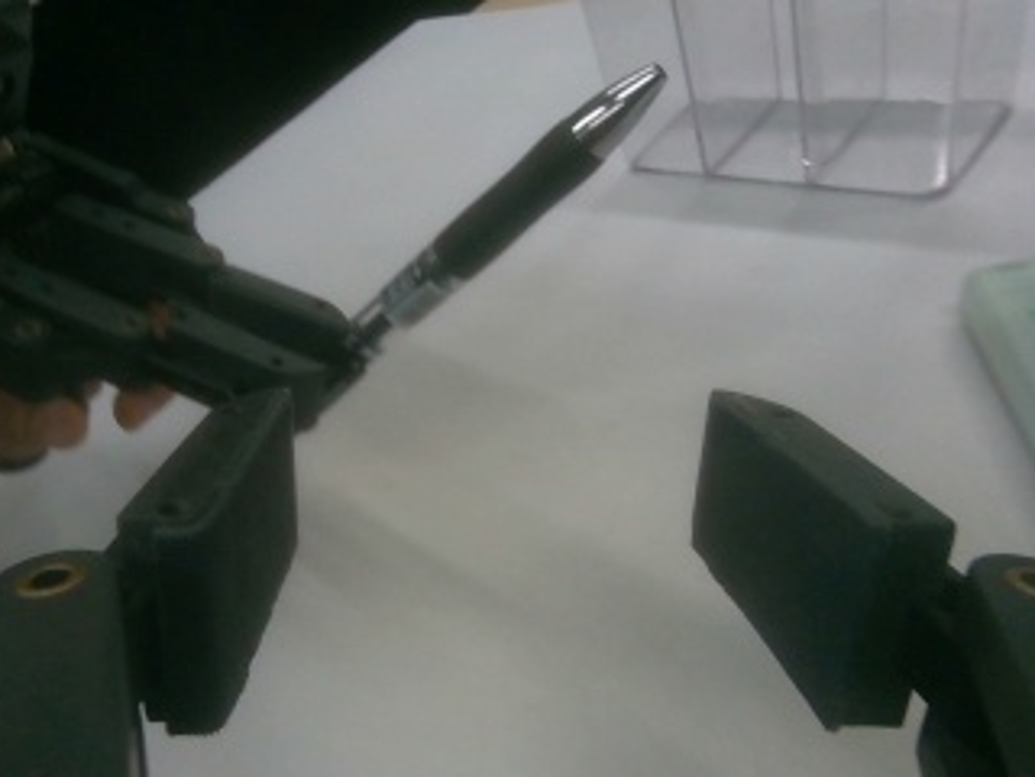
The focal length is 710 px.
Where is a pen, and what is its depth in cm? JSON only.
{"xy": [564, 157], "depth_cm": 13.0}
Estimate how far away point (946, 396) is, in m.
0.18
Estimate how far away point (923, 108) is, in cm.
21.0
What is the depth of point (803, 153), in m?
0.25
